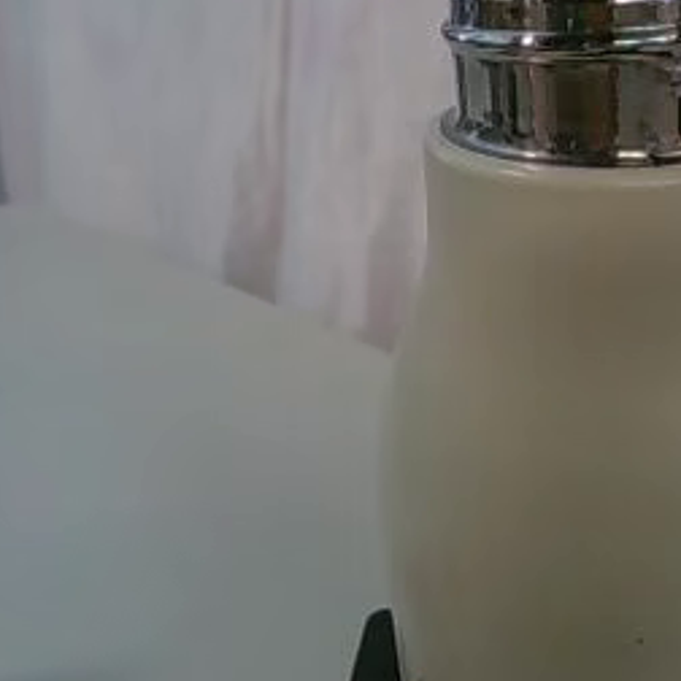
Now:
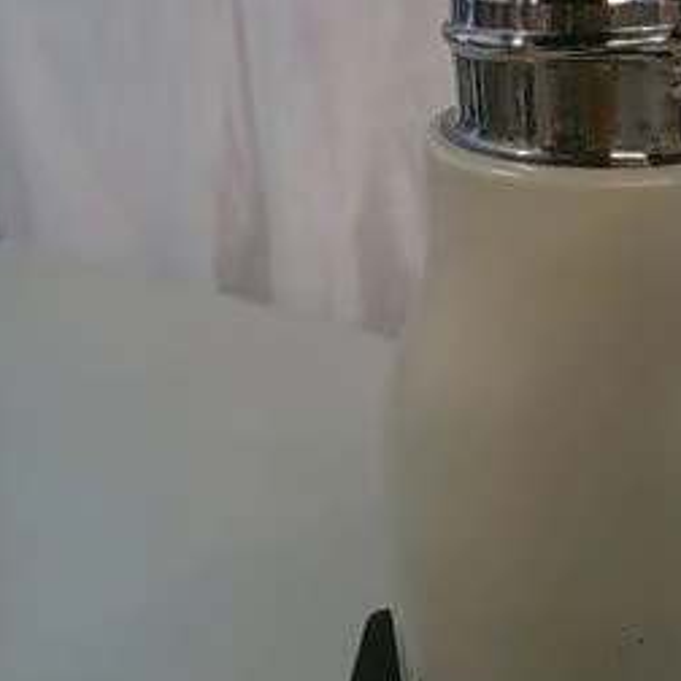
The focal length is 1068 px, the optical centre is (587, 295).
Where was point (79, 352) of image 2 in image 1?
[97, 330]
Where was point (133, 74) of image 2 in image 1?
[171, 62]
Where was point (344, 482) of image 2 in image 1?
[352, 494]
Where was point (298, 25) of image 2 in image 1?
[344, 45]
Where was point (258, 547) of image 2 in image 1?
[272, 548]
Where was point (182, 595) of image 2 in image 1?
[201, 586]
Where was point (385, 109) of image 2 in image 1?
[417, 137]
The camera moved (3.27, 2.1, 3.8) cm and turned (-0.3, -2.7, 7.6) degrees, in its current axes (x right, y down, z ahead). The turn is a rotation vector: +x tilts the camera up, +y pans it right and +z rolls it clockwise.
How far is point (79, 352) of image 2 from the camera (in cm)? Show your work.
In image 1: (97, 330)
Lens distortion: small
With the camera's turn undone = (97, 330) rotated by (0.3, 2.7, -7.6) degrees = (165, 384)
Disparity in x = 165 - 79 = 86 px
Pixels from centre = 165 - 587 = -422 px
Depth = (focal length · move right - pixels from centre · move ahead) / disparity = (1068 · 3.27 - (-422) · 3.8) / 86 = (3492.36 - (-1603.6)) / 86 = 5095.96 / 86 = 59.3 cm
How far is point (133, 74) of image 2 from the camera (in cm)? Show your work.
In image 1: (171, 62)
Lens distortion: small
With the camera's turn undone = (171, 62) rotated by (0.3, 2.7, -7.6) degrees = (201, 113)
Disparity in x = 201 - 133 = 68 px
Pixels from centre = 201 - 587 = -386 px
Depth = (focal length · move right - pixels from centre · move ahead) / disparity = (1068 · 3.27 - (-386) · 3.8) / 68 = (3492.36 - (-1466.8)) / 68 = 4959.16 / 68 = 72.9 cm
